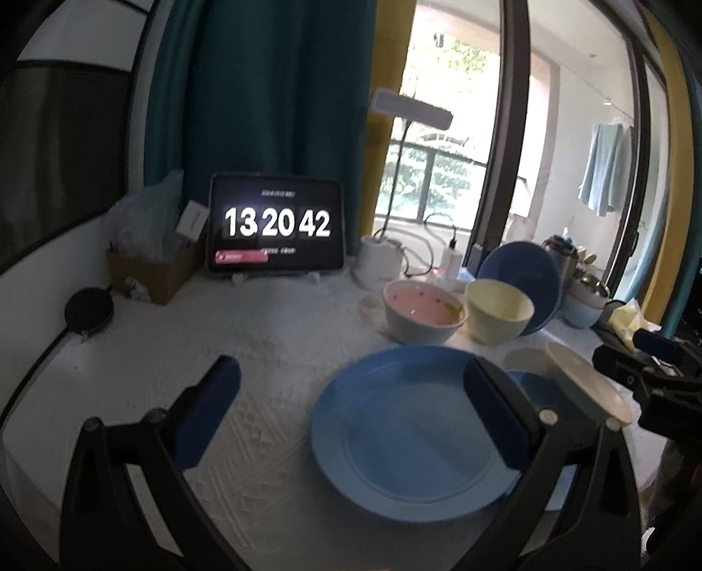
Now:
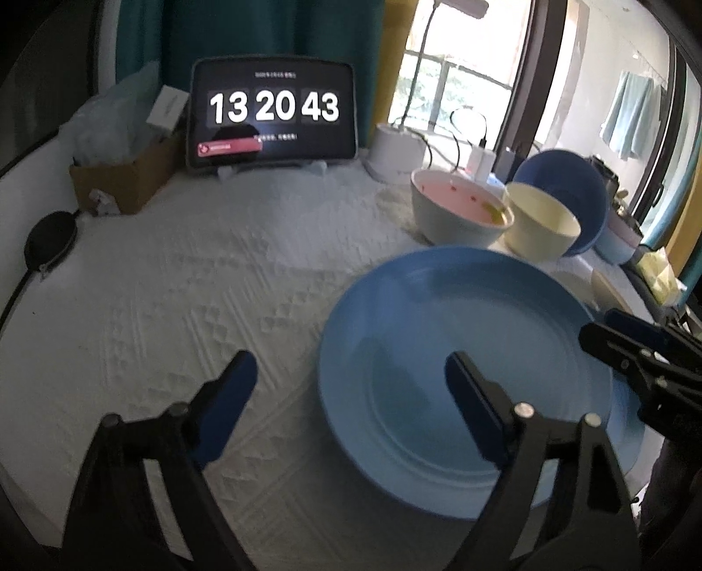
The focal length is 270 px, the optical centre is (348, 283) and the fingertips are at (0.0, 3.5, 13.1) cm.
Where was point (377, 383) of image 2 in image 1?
[350, 440]
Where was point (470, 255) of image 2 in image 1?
[430, 352]
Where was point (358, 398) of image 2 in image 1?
[337, 448]
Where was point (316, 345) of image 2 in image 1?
[309, 417]
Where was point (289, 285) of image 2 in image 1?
[291, 375]
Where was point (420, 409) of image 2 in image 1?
[380, 456]
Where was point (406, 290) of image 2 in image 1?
[379, 378]
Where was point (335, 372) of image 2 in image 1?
[321, 432]
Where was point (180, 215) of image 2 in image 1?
[204, 313]
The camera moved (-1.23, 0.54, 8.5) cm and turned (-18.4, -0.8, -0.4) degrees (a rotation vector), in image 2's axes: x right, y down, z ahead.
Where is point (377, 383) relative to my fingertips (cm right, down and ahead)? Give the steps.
Same point in image 1: (350, 440)
Lens distortion: too large to triangulate
Depth ~ 14.8 cm
Right of the camera ~ 1.7 cm
Down from the camera ~ 5.8 cm
From the fingertips = (right, down, depth) - fingertips = (1.7, 5.8, 14.8) - (0.0, 3.5, 13.1) = (1.7, 2.3, 1.7) cm
If I closed now, would that point be between the fingertips? no
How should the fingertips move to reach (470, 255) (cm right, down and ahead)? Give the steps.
Same point in image 1: (430, 352)
Lens distortion: too large to triangulate
Depth ~ 20.2 cm
Right of the camera ~ 9.9 cm
Down from the camera ~ -2.2 cm
From the fingertips = (right, down, depth) - fingertips = (9.9, -2.2, 20.2) - (0.0, 3.5, 13.1) = (9.9, -5.7, 7.1) cm
If I closed now, would that point be between the fingertips? no
